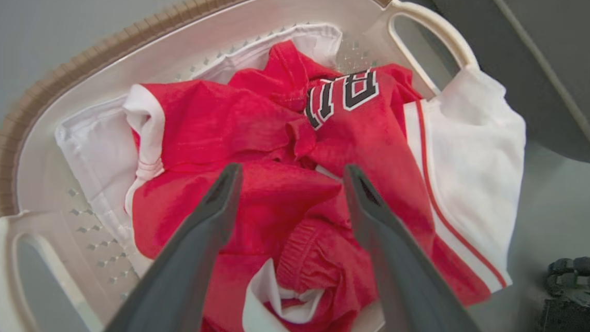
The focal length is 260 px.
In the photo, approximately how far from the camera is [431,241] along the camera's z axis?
0.159 m

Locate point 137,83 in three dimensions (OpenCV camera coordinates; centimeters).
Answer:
(-10.5, -5.5, 16.3)

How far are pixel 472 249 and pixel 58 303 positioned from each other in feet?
0.757

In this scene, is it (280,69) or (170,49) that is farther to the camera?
(280,69)

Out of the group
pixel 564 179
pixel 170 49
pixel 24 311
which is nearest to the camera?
pixel 24 311

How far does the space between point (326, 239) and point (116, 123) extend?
160mm

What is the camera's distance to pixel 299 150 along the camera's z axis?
186 millimetres

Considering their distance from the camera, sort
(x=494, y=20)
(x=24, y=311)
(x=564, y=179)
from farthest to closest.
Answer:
(x=564, y=179)
(x=494, y=20)
(x=24, y=311)

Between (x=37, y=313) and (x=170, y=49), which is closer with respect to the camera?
(x=37, y=313)

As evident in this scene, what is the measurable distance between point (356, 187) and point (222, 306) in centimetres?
10.4

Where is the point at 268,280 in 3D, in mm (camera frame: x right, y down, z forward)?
(-16, 72, 159)

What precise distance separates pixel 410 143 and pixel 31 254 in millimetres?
235

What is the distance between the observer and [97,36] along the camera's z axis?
27.5cm

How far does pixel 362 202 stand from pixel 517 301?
1.471 ft

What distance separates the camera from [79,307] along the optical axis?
0.401ft

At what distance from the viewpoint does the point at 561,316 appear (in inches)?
12.43

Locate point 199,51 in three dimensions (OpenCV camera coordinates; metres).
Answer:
(-0.070, -0.084, 0.180)

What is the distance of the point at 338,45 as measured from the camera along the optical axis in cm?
23.5

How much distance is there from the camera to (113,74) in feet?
0.478

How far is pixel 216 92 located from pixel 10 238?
14.1 centimetres

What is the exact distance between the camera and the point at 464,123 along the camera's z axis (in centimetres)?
19.3

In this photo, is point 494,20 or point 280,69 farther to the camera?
point 494,20

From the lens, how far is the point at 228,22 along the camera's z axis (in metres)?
0.178
